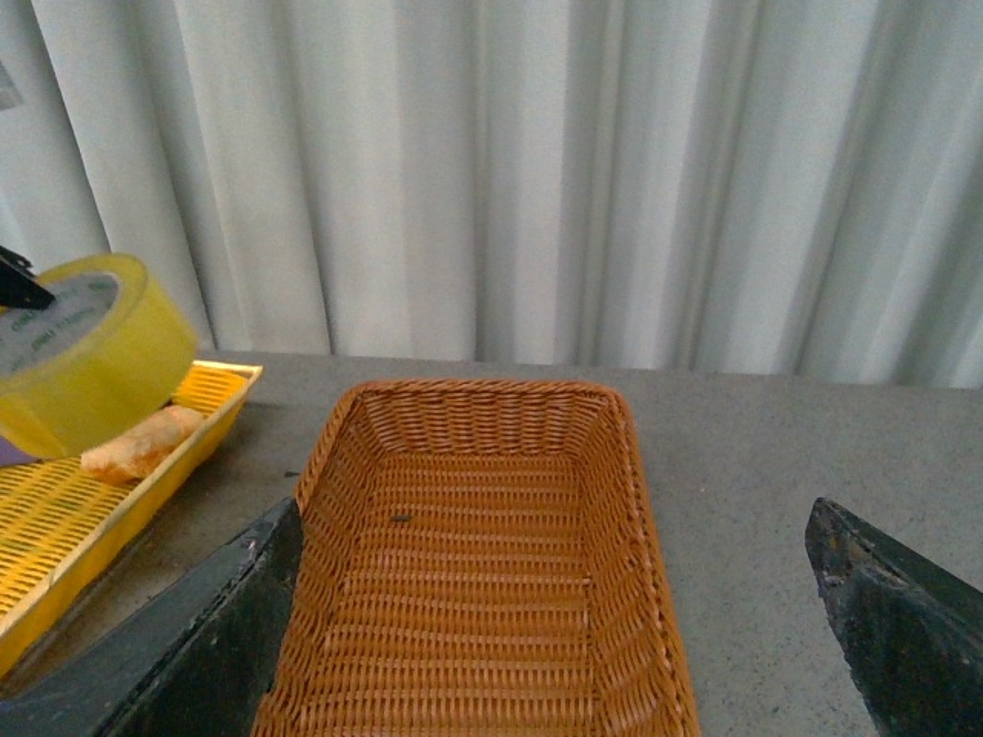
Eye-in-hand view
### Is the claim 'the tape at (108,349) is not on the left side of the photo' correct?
no

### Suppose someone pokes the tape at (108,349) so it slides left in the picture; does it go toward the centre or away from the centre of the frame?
away from the centre

